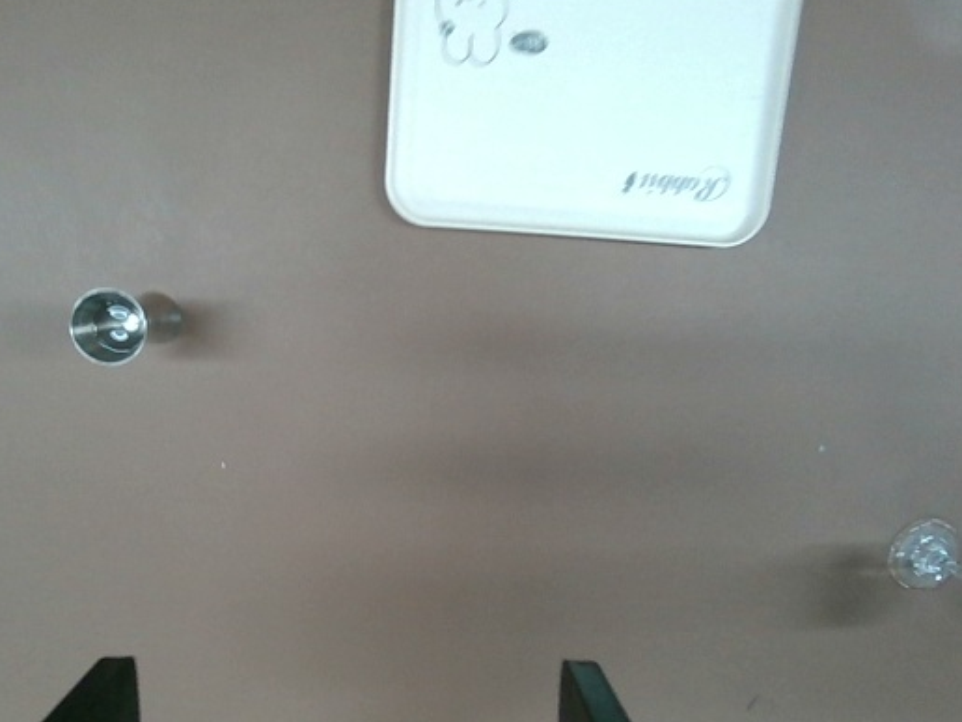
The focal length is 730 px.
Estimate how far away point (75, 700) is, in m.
0.13
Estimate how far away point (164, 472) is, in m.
0.59
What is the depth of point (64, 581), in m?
0.60
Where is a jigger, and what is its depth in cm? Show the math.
Pixel: (112, 325)
Edge pixels: (122, 362), (128, 295)
Apparent span = sqrt((128 - 122)^2 + (362 - 295)^2) = 67 px
Real span: about 4.3 cm
Distance = focal length * real span / apparent span = 730 * 4.3 / 67 = 46.9 cm
